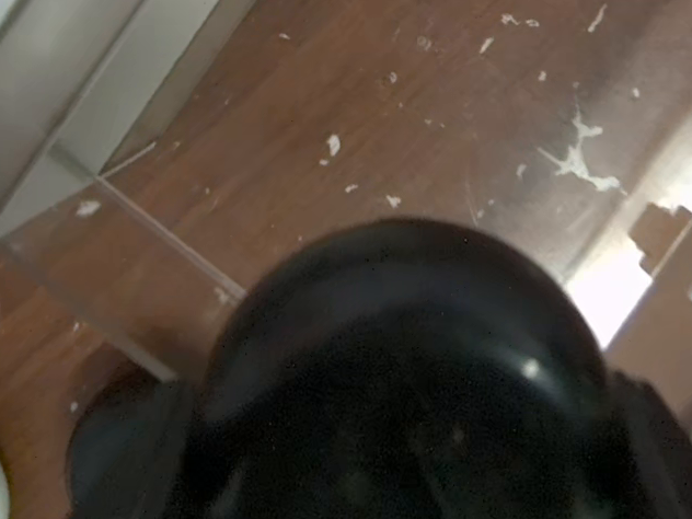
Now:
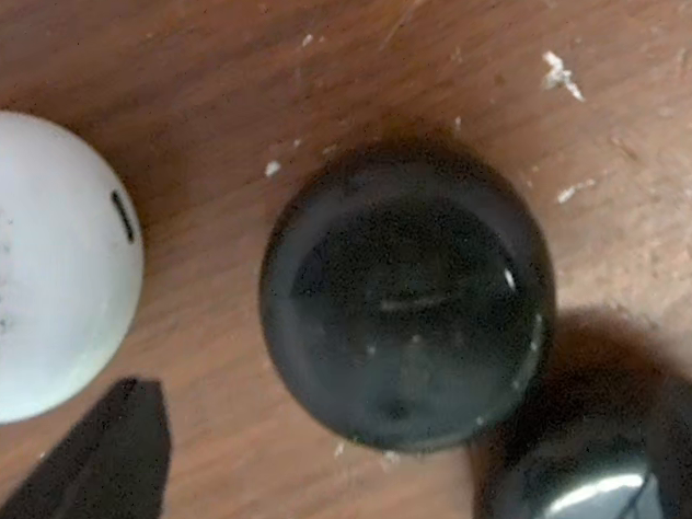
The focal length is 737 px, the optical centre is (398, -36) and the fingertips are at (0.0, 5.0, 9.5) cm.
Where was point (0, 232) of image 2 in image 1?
out of view
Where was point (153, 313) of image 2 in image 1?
[18, 511]
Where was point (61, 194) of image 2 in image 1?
out of view
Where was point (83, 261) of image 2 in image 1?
out of view
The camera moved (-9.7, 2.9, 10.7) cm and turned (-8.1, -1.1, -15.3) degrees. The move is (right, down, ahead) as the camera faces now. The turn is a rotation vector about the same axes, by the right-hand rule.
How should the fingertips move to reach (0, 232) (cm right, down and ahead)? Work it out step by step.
In image 1: out of view, so can't triangulate
Estimated depth ≈ 11.3 cm
Right of the camera ≈ -6.1 cm
Down from the camera ≈ 3.8 cm
From the fingertips = (right, down, depth) - fingertips = (-6.1, 3.8, 11.3) - (0.0, 5.0, 9.5) = (-6.1, -1.2, 1.8) cm
If I closed now, would that point be between the fingertips? no
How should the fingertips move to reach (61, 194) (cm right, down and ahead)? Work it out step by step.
In image 1: out of view, so can't triangulate
Estimated depth ≈ 11.5 cm
Right of the camera ≈ -5.3 cm
Down from the camera ≈ 3.3 cm
From the fingertips = (right, down, depth) - fingertips = (-5.3, 3.3, 11.5) - (0.0, 5.0, 9.5) = (-5.3, -1.7, 2.0) cm
If I closed now, would that point be between the fingertips? no
